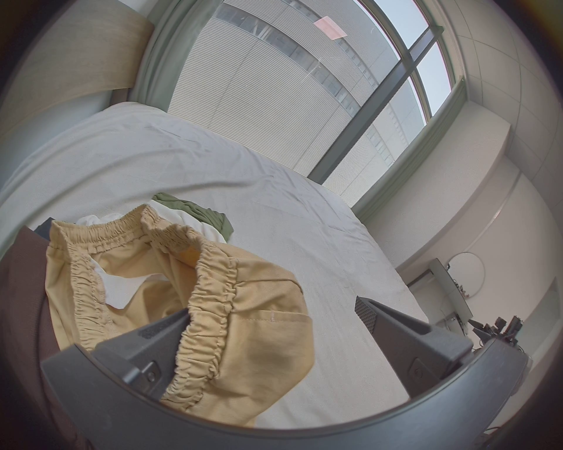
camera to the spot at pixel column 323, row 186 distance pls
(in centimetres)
141.7 cm
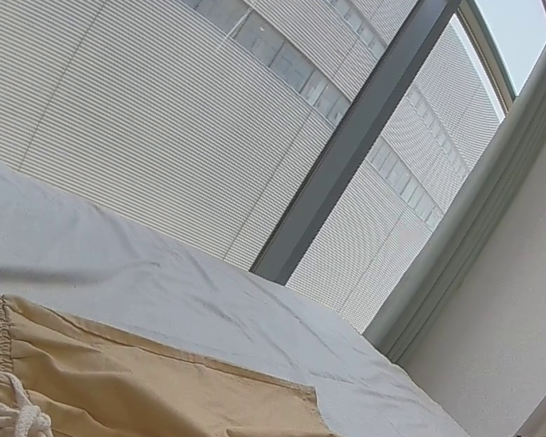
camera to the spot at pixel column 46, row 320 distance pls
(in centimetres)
29.8 cm
